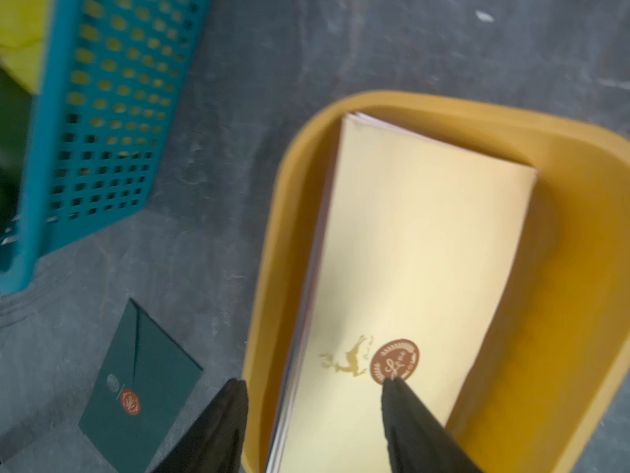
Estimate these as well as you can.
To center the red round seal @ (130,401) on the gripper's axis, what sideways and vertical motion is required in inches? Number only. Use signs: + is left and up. [8.3, -8.2]
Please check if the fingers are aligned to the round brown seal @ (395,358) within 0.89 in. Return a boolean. false
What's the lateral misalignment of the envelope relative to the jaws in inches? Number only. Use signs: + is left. 7.1
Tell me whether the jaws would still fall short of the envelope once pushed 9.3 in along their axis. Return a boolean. false
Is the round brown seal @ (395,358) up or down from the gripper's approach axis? down
